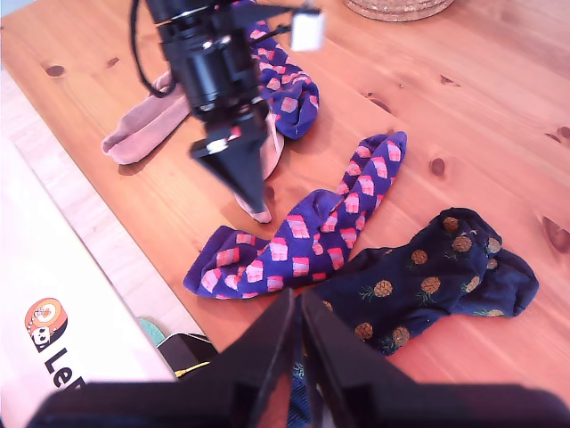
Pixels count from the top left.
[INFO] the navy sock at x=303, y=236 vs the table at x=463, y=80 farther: The table.
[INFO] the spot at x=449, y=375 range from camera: 0.332 metres.
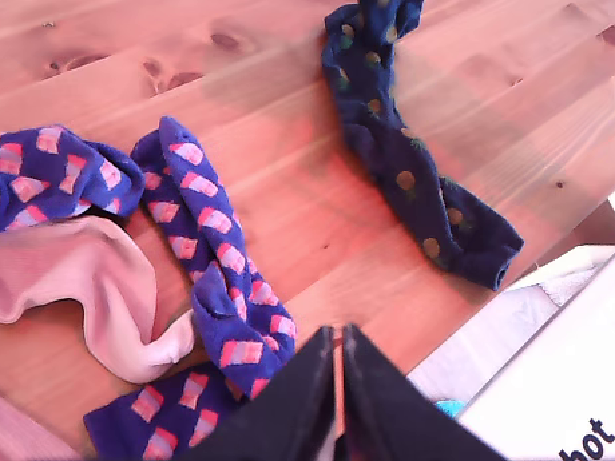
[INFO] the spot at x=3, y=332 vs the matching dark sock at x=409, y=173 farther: The matching dark sock at x=409, y=173.
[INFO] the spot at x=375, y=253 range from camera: 0.443 metres.
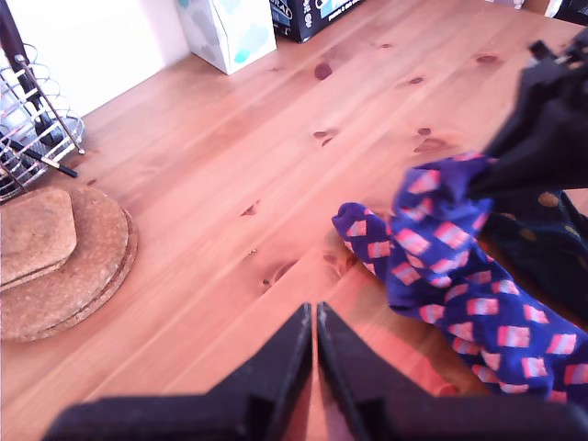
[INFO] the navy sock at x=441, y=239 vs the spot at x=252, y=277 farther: The spot at x=252, y=277.
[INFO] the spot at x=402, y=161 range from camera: 0.490 metres.
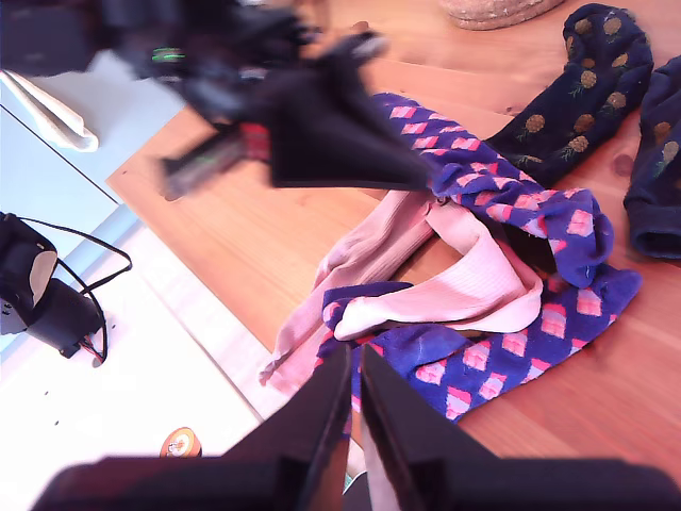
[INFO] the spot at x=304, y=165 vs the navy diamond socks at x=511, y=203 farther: The navy diamond socks at x=511, y=203.
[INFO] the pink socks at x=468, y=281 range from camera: 0.326 metres.
